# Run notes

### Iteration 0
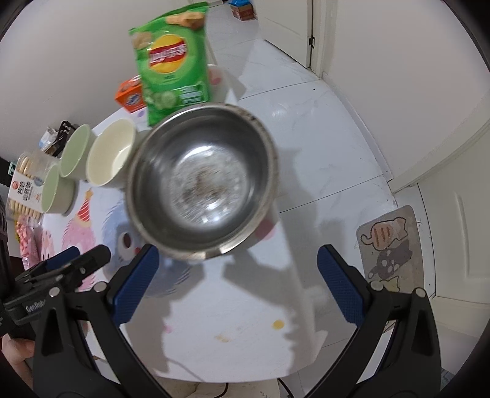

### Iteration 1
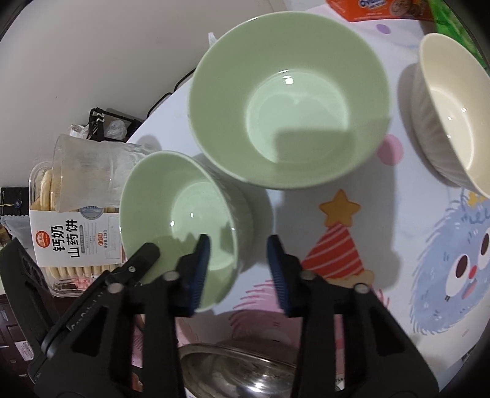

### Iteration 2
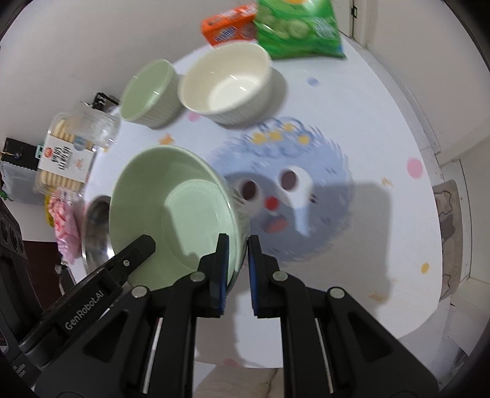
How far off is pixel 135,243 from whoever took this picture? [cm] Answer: In this image, the depth of pixel 135,243 is roughly 13.6 cm.
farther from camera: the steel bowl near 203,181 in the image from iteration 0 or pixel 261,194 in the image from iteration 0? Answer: As for the steel bowl near 203,181 in the image from iteration 0 and pixel 261,194 in the image from iteration 0, the farther away is the steel bowl near 203,181 in the image from iteration 0.
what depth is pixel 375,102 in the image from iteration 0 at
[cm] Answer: The depth at pixel 375,102 in the image from iteration 0 is 69.7 cm.
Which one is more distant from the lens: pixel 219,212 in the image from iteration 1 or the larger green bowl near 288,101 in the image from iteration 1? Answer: Between pixel 219,212 in the image from iteration 1 and the larger green bowl near 288,101 in the image from iteration 1, the greater distance from the camera belongs to pixel 219,212 in the image from iteration 1.
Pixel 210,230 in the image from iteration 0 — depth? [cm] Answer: Relative to the camera, pixel 210,230 in the image from iteration 0 sits at a depth of 22.5 cm.
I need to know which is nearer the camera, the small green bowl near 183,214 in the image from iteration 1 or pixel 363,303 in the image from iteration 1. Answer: Between the small green bowl near 183,214 in the image from iteration 1 and pixel 363,303 in the image from iteration 1, the one more in the foreground is pixel 363,303 in the image from iteration 1.
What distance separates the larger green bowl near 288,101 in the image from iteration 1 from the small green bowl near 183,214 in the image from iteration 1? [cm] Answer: The vector from the larger green bowl near 288,101 in the image from iteration 1 to the small green bowl near 183,214 in the image from iteration 1 has a length of 14.1 cm.
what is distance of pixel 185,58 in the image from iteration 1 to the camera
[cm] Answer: Relative to the camera, pixel 185,58 in the image from iteration 1 sits at a depth of 65.4 cm.
